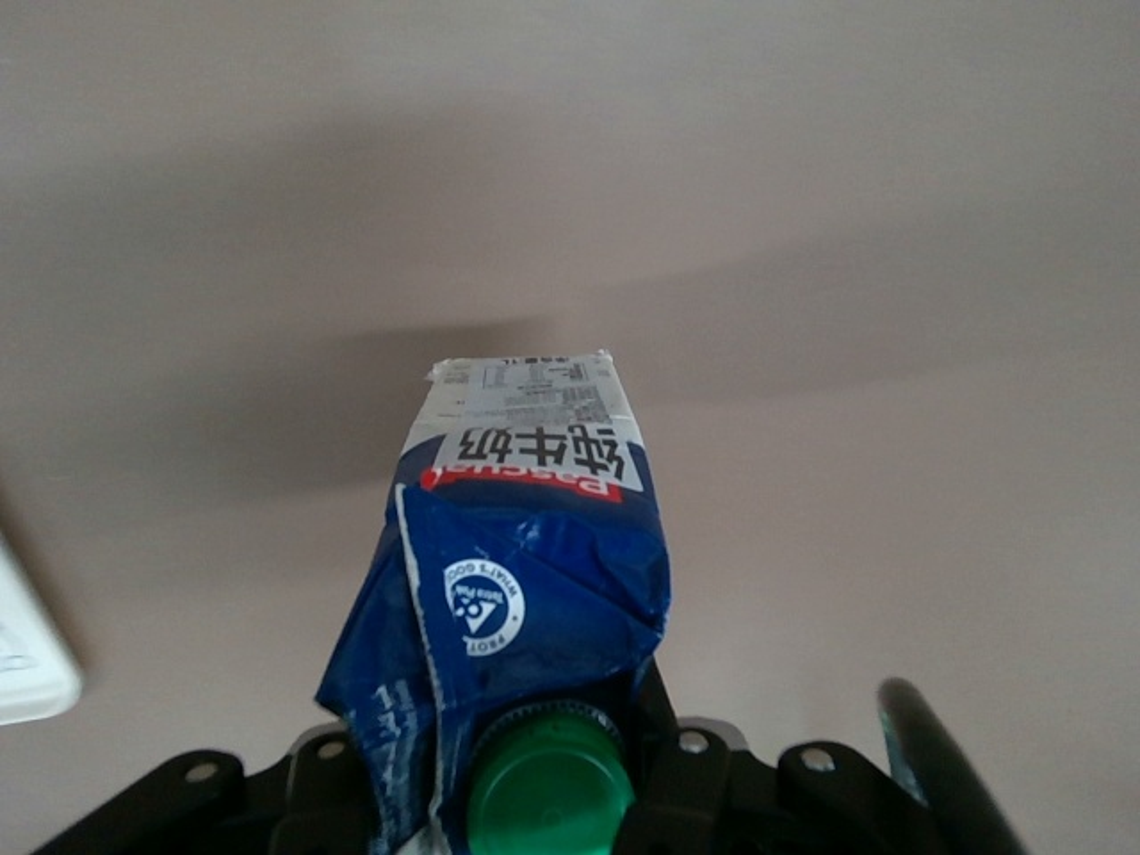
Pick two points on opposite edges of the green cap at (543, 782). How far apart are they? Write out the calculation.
True size ≈ 2.5 cm
Edges: (472, 782), (629, 782)
Size in pixels = 629 − 472 = 157 px
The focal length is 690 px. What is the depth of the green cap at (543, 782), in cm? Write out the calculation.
Depth = focal length × true size ÷ size in pixels = 690 × 2.5 ÷ 157 = 11.0 cm
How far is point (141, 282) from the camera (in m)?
0.358
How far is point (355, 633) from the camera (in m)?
0.117
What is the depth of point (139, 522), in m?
0.425
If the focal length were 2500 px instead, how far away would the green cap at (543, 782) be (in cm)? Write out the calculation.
Depth = focal length × true size ÷ size in pixels = 2500 × 2.5 ÷ 157 = 39.8 cm
